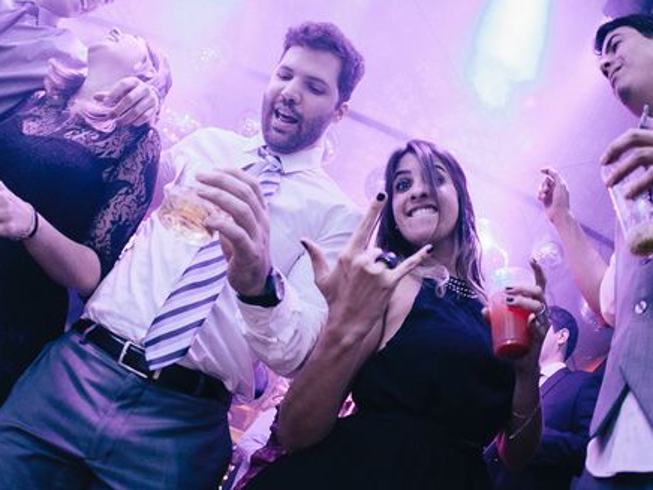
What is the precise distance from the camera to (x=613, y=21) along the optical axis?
2115 mm

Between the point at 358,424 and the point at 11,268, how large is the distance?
1.10 meters

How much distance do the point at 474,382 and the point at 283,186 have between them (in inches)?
32.4

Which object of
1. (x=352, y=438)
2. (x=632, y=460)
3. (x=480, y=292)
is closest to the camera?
(x=632, y=460)

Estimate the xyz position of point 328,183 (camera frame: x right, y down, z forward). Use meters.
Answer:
(0.01, -0.21, 2.09)

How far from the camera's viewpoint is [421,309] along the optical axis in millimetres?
1744

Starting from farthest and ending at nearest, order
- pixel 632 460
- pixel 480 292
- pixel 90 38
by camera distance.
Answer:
pixel 90 38 > pixel 480 292 > pixel 632 460

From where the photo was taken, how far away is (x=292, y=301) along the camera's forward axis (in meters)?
1.53

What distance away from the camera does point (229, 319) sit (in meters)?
1.73

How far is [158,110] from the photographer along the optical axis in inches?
75.3

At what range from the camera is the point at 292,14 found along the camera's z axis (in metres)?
7.41

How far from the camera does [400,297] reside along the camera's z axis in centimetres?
179

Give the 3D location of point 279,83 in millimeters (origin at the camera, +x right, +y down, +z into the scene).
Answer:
(-169, -577, 2151)

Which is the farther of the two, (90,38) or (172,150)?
(90,38)

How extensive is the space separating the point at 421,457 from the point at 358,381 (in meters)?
0.24

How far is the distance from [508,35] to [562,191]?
21.3ft

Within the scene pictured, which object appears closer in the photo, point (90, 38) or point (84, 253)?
point (84, 253)

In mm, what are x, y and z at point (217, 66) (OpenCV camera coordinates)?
(-1295, -2124, 7133)

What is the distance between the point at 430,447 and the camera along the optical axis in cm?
155

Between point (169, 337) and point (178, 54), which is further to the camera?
point (178, 54)

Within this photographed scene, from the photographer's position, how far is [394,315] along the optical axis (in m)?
1.75

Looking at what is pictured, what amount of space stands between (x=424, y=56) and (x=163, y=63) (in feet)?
20.6

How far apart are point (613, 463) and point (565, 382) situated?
204 centimetres
